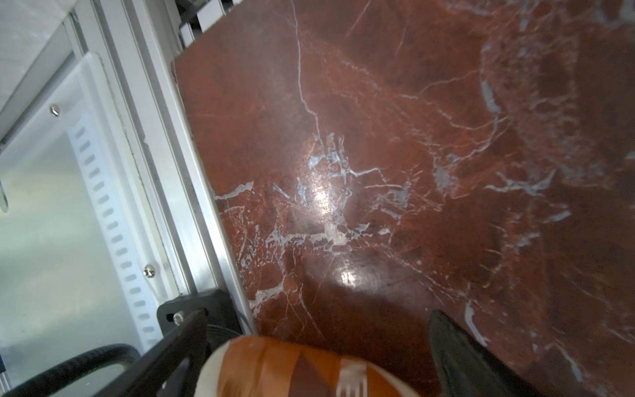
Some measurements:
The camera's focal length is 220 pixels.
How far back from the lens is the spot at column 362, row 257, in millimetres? 118 mm or so.
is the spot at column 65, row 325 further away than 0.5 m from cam no
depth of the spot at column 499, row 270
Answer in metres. It's 0.096 m away.
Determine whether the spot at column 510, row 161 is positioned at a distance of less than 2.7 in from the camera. no
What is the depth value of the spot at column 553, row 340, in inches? Estimated at 3.6 in.
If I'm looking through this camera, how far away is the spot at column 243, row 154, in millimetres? Approximately 137 mm.
